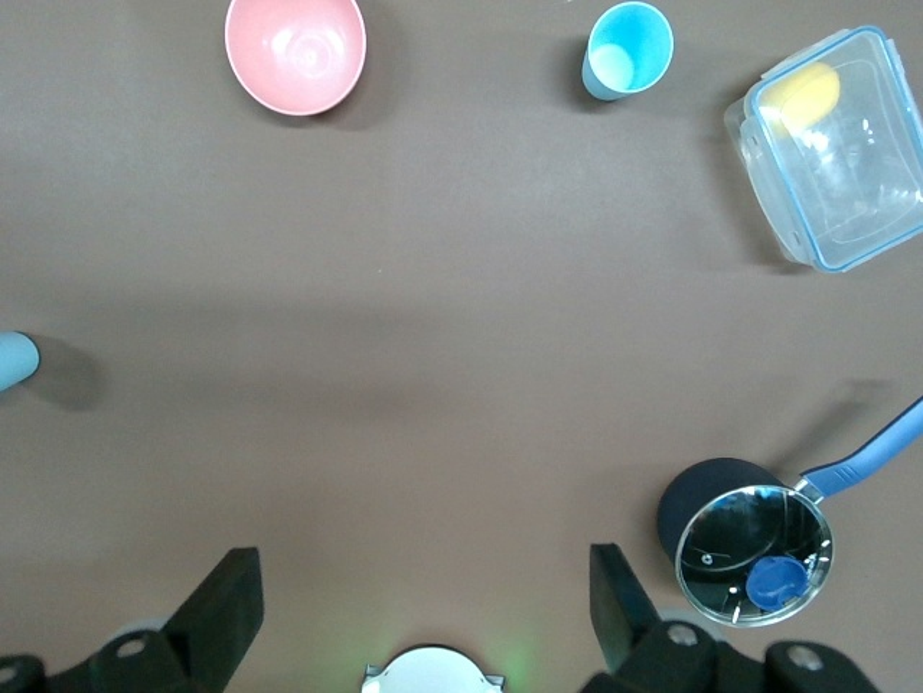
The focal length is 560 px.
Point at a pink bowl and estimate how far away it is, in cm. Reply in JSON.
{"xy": [296, 51], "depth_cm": 57.1}
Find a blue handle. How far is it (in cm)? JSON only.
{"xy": [834, 477], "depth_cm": 57.9}
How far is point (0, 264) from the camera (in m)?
0.630
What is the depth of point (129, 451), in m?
0.676
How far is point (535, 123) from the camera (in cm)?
58.7
